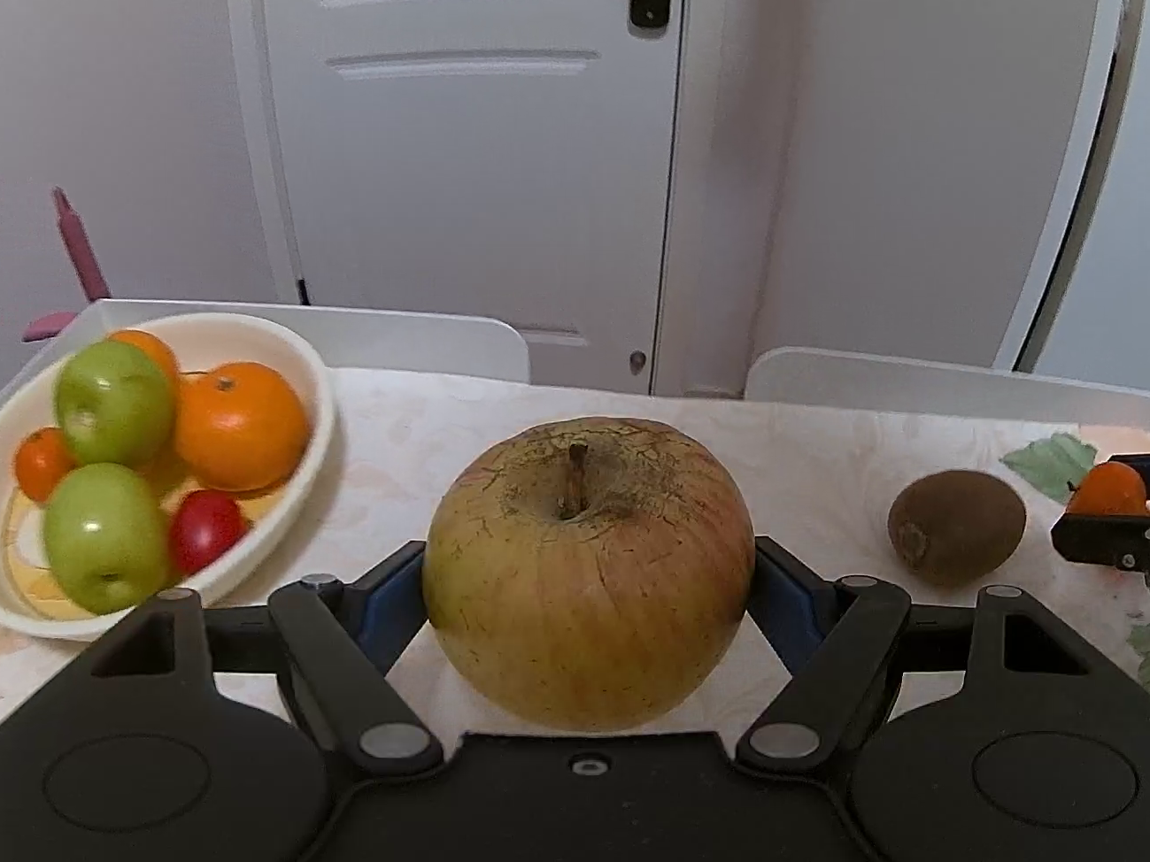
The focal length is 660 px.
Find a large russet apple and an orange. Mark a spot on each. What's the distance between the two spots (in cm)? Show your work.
Large russet apple: pixel (587, 564), depth ≈ 11.1 cm
Orange: pixel (243, 424), depth ≈ 23.5 cm
Gap in the image plane ≈ 13.8 cm
Depth gap = 23.5 − 11.1 = 12.4 cm
Straight-line distance = √(gap in the image plane² + depth gap²) = √(13.8² + 12.4²) = 18.6 cm
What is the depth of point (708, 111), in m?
1.04
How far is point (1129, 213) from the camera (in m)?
0.29
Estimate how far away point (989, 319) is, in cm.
38.3
